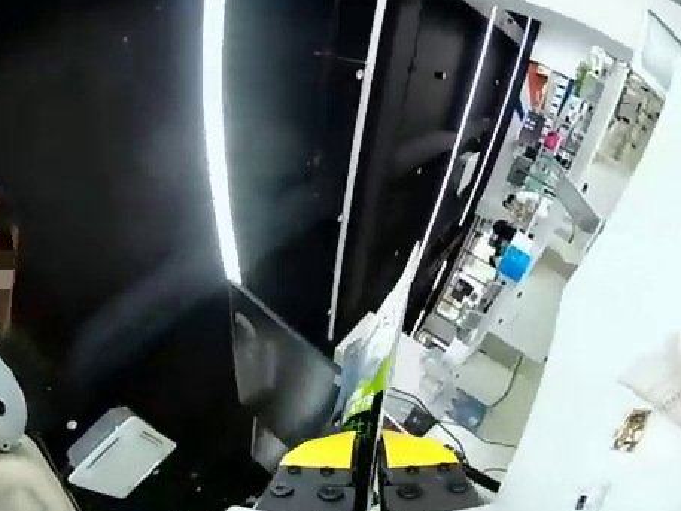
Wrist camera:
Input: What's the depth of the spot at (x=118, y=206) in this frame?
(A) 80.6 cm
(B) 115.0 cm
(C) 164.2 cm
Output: (C) 164.2 cm
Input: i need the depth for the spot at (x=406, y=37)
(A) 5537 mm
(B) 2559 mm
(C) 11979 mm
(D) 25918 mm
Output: (B) 2559 mm
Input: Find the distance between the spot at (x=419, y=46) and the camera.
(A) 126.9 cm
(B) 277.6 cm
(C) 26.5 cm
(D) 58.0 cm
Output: (B) 277.6 cm
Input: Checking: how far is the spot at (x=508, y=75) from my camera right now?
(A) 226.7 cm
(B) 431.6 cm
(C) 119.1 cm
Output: (B) 431.6 cm
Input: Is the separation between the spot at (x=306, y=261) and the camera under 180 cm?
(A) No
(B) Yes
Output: (A) No
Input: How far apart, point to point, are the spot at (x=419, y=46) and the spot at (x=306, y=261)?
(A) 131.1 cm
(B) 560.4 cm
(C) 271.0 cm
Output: (C) 271.0 cm
